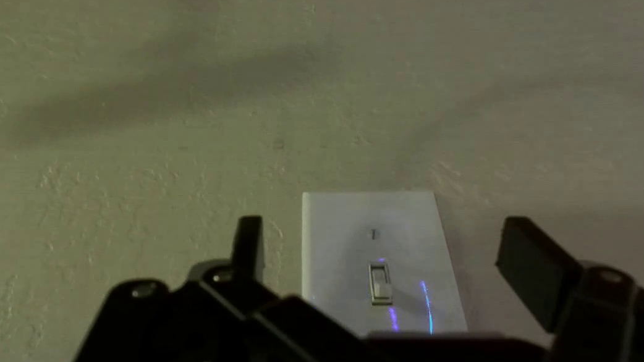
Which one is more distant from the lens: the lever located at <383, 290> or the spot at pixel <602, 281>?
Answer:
The lever located at <383, 290>
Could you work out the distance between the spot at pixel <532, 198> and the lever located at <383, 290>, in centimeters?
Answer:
11.2 cm
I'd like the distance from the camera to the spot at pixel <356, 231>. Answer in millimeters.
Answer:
261 mm
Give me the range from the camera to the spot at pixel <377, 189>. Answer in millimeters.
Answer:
283 mm
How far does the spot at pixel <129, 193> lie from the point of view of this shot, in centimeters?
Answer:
27.8 cm
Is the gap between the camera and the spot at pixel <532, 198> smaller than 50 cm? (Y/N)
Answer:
Y
